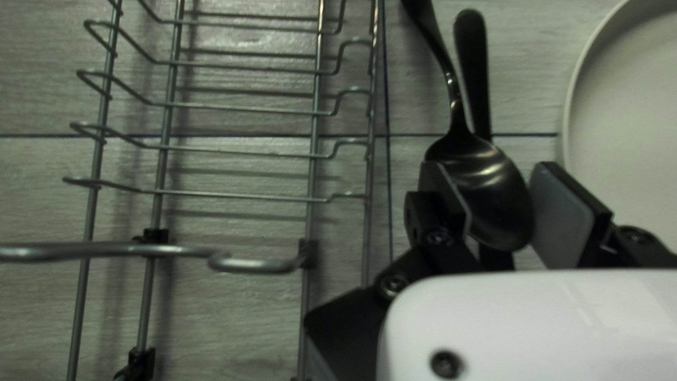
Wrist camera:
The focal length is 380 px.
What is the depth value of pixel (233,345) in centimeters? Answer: 22.3 cm.
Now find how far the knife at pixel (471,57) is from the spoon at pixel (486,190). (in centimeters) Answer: 13.6 cm.
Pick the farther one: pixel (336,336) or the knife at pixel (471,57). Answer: The knife at pixel (471,57).
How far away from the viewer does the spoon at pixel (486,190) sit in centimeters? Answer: 14.8 cm.
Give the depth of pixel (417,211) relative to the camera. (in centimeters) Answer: 13.6 cm.
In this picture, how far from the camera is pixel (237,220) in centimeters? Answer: 23.3 cm.
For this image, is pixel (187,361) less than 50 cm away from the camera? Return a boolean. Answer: True
